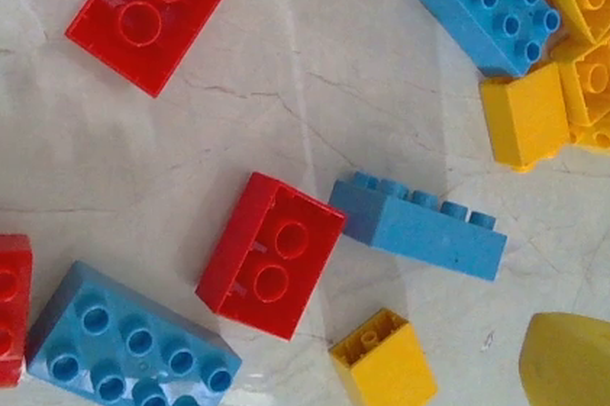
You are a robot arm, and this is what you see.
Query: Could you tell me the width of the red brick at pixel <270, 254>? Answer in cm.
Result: 3.6 cm.
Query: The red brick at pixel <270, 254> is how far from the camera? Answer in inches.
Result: 7.6 in.
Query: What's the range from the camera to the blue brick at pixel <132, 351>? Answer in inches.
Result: 6.8 in.
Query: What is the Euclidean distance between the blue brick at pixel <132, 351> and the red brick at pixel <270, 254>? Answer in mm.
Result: 54 mm.
